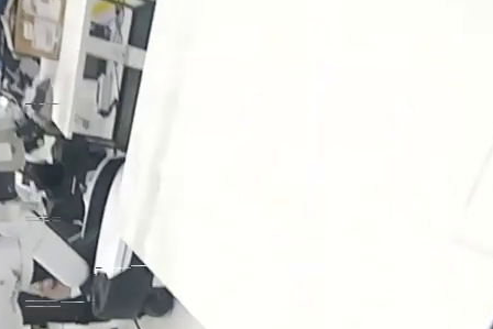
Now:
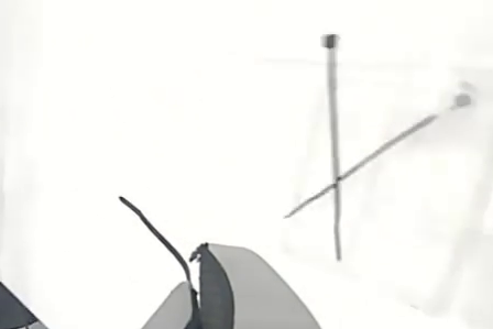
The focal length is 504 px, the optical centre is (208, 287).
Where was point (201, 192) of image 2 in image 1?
[413, 175]
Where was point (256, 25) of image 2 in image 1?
out of view
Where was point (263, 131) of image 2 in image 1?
out of view
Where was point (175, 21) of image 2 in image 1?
out of view
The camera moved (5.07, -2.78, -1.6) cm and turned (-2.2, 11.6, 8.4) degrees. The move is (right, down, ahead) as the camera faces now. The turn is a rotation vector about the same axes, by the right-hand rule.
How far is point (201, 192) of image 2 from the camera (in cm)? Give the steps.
In image 1: (413, 175)
Lens distortion: small
Without the rotation = (413, 175) rotated by (2.2, -11.6, -8.4) degrees = (285, 141)
Disparity in x = 285 - 201 = 84 px
Pixels from centre = 285 - 208 = 77 px
Depth = (focal length * move right - pixels from centre * move ahead) / disparity = (504 * 5.07 - 77 * (-1.6)) / 84 = (2555.28 - (-123.2)) / 84 = 2678.48 / 84 = 31.9 cm
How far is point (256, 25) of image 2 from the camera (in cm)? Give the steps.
In image 1: out of view, so can't triangulate
Estimated depth ~ 27.5 cm
